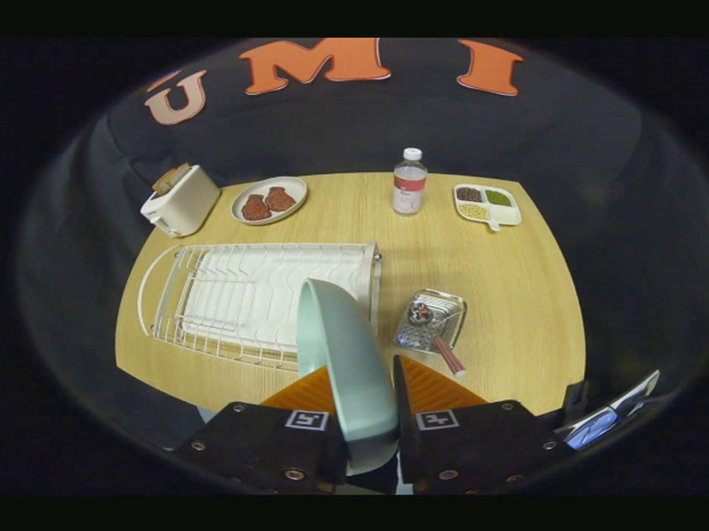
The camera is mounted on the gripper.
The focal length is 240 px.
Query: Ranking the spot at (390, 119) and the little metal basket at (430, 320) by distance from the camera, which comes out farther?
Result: spot at (390, 119)
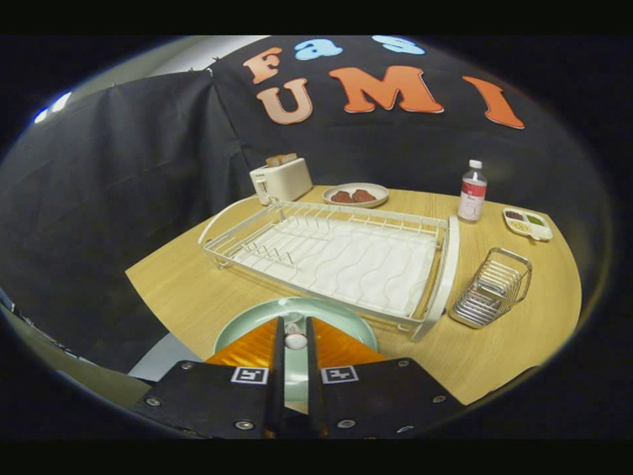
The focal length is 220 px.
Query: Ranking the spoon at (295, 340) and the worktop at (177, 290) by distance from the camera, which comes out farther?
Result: worktop
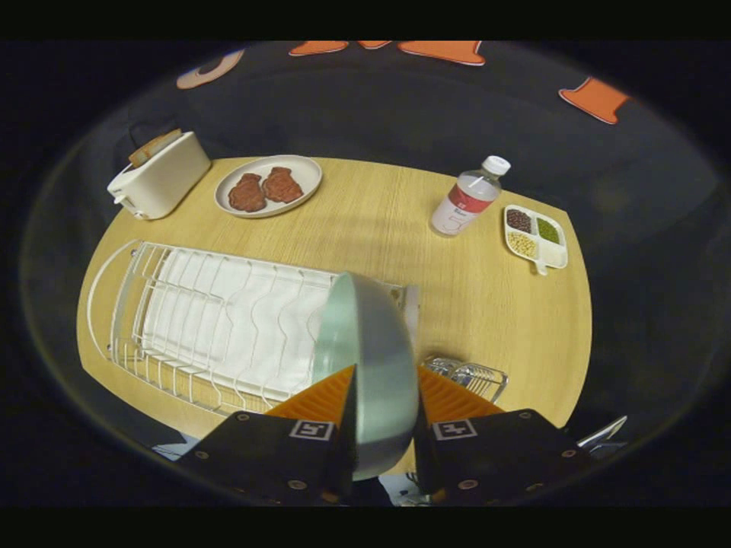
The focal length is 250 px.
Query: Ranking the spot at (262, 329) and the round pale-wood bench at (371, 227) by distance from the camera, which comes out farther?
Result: round pale-wood bench at (371, 227)
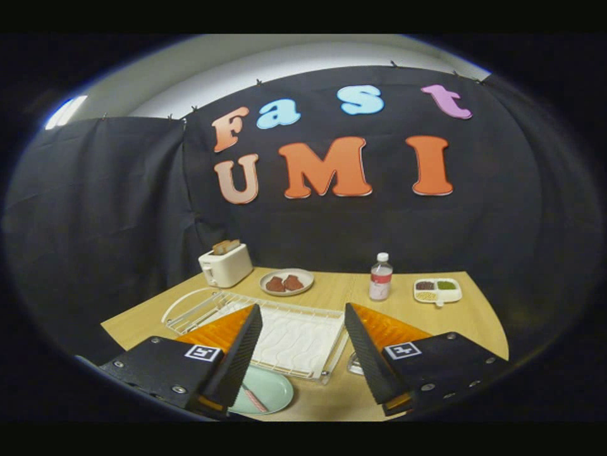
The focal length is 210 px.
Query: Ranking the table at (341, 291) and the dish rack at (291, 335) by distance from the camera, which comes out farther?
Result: table
